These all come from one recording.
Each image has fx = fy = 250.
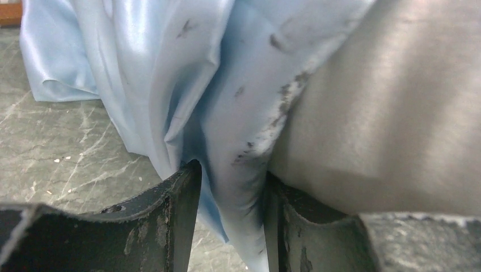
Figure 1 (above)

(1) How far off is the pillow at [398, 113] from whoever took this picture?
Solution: 78 mm
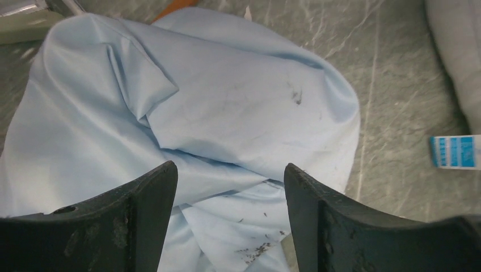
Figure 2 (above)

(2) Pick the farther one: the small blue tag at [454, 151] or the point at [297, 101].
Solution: the small blue tag at [454, 151]
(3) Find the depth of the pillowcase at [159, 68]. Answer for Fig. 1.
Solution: 116 mm
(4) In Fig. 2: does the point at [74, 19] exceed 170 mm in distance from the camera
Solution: yes
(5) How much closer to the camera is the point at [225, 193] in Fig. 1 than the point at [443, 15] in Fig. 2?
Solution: 239 mm
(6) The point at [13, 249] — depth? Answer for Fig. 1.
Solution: 31 mm
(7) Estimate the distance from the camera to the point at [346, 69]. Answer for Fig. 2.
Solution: 377 mm
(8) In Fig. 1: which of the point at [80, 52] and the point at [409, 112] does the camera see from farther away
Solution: the point at [80, 52]
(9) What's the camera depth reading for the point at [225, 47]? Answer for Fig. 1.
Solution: 103 mm
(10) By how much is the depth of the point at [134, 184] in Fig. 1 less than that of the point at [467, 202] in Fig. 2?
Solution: 87 mm
